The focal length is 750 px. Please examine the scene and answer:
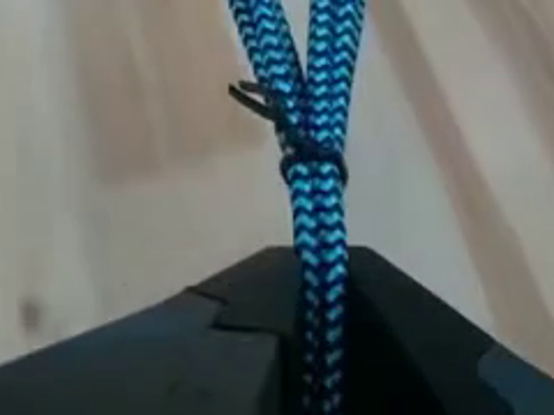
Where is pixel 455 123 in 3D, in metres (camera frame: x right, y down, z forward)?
(0.041, -0.020, 0.173)

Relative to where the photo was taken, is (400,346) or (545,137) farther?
(545,137)

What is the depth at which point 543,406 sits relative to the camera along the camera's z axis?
0.063 meters

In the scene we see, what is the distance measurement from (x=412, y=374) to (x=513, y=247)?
0.324 feet

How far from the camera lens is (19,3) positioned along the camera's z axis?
0.185m

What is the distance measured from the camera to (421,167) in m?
0.168

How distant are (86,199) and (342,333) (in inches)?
3.53

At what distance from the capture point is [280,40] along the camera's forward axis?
113mm

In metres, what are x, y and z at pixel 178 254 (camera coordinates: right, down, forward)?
(-0.021, 0.010, 0.158)

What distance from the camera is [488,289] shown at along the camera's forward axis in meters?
0.156

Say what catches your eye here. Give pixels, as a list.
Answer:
- tie (303, 231)

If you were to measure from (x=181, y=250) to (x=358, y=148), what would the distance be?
46 millimetres

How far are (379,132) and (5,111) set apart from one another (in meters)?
0.087

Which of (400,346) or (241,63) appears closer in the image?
(400,346)

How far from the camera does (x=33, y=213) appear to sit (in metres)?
0.161

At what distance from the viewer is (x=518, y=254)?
0.160 metres

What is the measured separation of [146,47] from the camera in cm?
18.0

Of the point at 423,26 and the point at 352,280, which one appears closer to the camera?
the point at 352,280
